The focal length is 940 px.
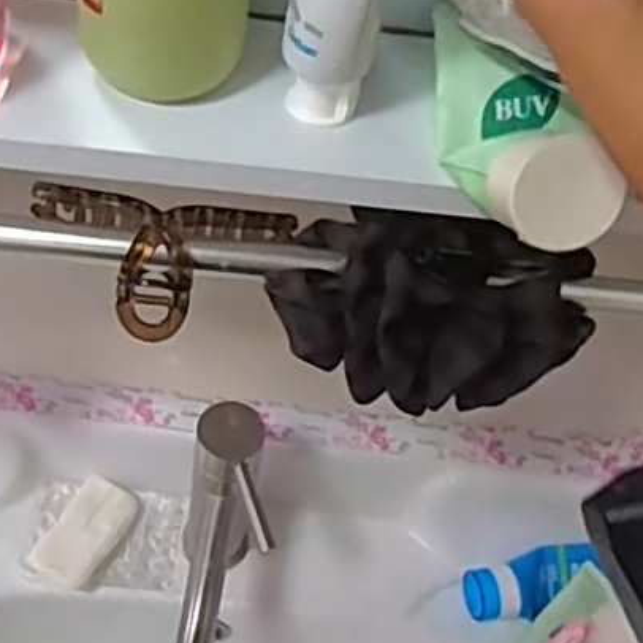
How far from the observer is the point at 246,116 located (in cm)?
41.7

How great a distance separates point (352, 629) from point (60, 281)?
1.193 ft

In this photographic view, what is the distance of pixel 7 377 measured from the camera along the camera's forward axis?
0.686 metres

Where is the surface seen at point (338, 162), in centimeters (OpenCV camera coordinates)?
(0.7, -7.2, 43.3)

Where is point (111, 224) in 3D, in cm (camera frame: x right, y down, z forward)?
(-10.2, -4.7, 45.3)

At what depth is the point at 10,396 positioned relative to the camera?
0.690 metres

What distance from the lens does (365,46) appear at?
371mm

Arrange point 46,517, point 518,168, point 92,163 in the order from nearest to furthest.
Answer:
point 518,168
point 92,163
point 46,517

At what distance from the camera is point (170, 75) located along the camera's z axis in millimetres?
394

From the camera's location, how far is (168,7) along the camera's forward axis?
0.371 meters

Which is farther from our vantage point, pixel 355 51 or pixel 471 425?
pixel 471 425

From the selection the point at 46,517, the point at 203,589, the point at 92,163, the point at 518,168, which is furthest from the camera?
the point at 46,517

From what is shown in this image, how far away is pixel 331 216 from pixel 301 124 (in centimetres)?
4.6

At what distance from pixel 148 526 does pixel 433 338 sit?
1.245 ft

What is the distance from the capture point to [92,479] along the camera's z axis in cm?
73.1

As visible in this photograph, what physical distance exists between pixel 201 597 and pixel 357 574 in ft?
0.669

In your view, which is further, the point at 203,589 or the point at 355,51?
the point at 203,589

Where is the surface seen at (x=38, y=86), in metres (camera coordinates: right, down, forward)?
(-0.122, -0.101, 0.400)

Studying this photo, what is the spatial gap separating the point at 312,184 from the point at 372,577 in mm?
444

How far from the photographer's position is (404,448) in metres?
0.728

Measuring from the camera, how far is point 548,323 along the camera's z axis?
430mm

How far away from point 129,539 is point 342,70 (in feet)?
1.532
